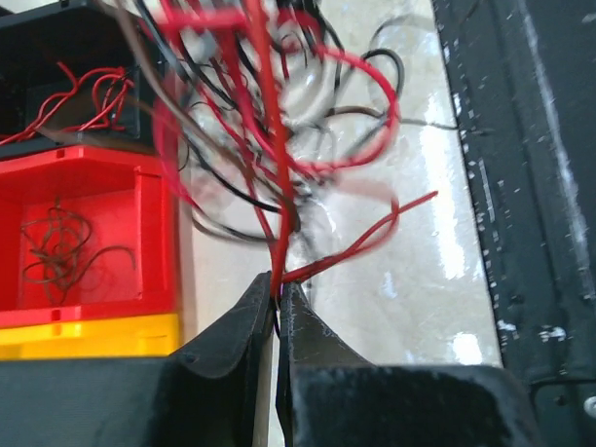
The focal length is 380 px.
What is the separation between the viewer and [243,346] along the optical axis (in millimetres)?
81

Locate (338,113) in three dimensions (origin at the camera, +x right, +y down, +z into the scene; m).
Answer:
(0.033, -0.091, 0.313)

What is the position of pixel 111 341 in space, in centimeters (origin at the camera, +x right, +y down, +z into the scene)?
(-15.5, 9.8, 31.3)

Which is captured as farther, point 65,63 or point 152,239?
point 65,63

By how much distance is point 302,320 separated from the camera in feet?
0.319

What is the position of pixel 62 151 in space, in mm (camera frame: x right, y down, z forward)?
(-167, -51, 267)

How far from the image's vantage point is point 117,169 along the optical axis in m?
0.290

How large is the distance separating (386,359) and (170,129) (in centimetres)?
25.2

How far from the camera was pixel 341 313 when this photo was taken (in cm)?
28.7

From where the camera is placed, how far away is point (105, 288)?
12.85 inches

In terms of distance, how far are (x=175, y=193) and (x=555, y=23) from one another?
326 mm

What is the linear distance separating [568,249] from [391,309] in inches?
5.02

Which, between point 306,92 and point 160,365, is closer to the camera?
point 160,365

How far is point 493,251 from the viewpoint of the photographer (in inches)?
10.64

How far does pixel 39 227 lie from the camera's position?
0.346 metres

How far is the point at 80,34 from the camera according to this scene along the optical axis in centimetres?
31.1

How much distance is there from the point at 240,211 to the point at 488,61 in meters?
0.228

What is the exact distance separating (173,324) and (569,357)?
0.276 metres

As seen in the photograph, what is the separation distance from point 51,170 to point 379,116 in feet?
0.835

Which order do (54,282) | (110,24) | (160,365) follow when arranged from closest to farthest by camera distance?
(160,365), (110,24), (54,282)

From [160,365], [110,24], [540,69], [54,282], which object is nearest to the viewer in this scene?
[160,365]

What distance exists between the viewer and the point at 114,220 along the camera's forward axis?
1.100 ft

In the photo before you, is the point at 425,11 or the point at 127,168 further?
the point at 425,11
